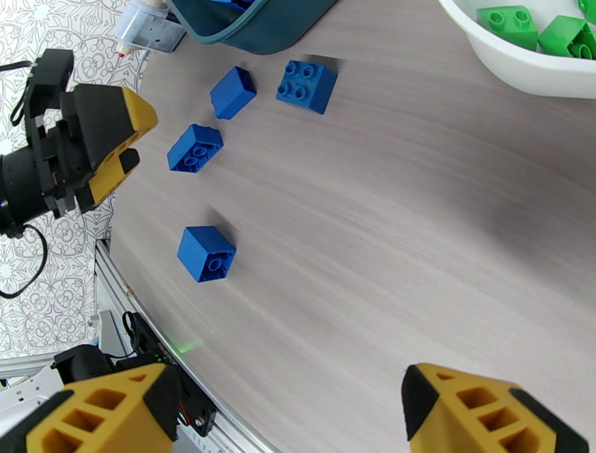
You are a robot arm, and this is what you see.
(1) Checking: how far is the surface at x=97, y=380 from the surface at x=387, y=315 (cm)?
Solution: 16.3 cm
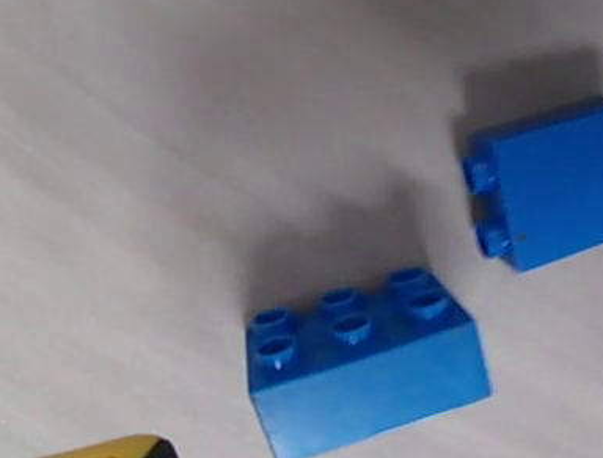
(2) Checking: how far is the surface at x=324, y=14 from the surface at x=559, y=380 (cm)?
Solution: 11.4 cm
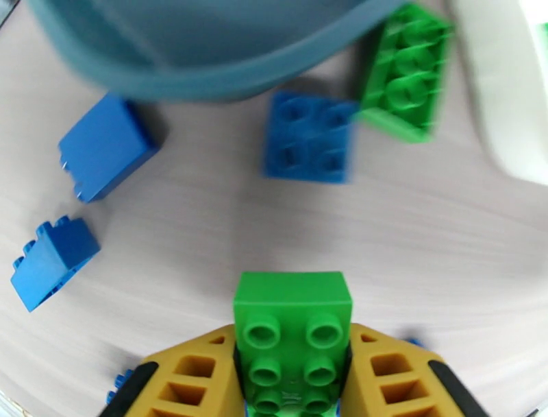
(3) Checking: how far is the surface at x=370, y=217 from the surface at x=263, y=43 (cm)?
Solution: 9.3 cm
